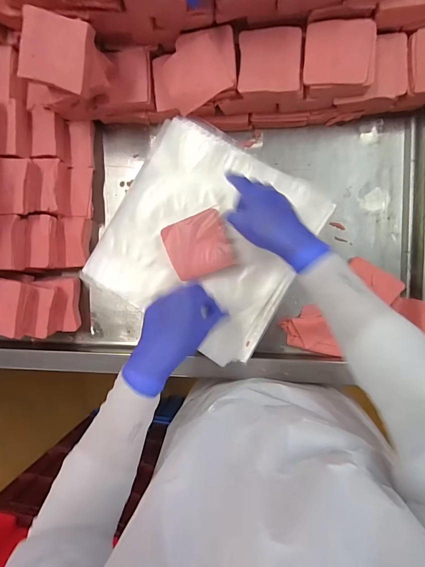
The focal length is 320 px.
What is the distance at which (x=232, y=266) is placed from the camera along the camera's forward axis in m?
0.50

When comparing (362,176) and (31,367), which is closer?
(362,176)

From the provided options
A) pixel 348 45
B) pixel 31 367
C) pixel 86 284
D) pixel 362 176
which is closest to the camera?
pixel 348 45

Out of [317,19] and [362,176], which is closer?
[317,19]

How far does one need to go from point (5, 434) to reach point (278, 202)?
1.98m

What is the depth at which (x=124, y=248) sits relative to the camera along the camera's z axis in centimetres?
52.6

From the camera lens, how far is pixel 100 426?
36.8 cm

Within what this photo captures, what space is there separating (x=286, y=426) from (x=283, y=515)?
0.11 meters

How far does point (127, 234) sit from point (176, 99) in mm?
222

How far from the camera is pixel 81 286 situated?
1.972 ft

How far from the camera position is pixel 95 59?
1.581ft

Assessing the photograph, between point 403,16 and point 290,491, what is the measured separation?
0.61 meters

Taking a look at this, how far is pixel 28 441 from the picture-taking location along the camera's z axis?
5.780 ft

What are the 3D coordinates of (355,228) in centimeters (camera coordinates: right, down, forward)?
(24.0, -9.3, 54.4)

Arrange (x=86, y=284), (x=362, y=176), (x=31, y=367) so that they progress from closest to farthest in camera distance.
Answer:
1. (x=362, y=176)
2. (x=86, y=284)
3. (x=31, y=367)

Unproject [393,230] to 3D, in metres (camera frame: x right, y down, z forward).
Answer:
(0.298, -0.088, 0.535)

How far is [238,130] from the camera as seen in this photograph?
0.56 m

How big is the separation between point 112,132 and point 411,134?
0.51 m

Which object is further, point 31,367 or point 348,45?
point 31,367

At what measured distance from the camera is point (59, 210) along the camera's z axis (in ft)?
1.84

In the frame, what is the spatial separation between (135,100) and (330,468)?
56.6 cm

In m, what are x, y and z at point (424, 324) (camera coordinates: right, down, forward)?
(0.324, 0.062, 0.495)

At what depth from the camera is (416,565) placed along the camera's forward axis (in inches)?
6.42
